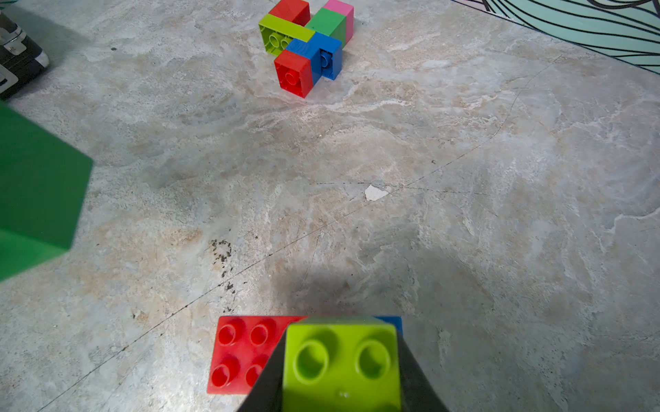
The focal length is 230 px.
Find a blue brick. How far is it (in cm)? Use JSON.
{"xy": [301, 47], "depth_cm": 24.4}
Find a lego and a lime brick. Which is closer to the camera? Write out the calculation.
Lego: at (248, 336), depth ≈ 11.5 cm
Lime brick: at (340, 355), depth ≈ 6.2 cm
Comparison: 6.2 < 11.5
Closer to the camera: lime brick
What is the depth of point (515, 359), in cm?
16.8
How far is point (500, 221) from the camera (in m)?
0.21
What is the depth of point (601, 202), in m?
0.22
